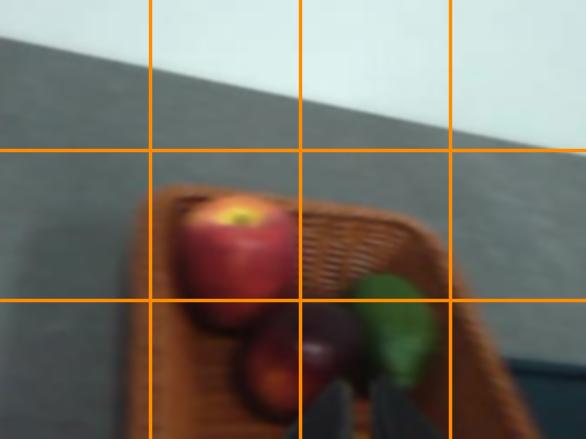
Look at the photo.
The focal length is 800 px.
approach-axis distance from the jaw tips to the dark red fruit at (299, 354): 24.3 cm.
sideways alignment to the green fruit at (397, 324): 1.8 cm to the right.
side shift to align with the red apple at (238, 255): 6.8 cm to the left.
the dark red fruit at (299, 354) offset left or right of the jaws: 3.2 cm to the left.
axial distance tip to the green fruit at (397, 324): 28.6 cm.
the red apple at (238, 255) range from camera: 43.1 cm.
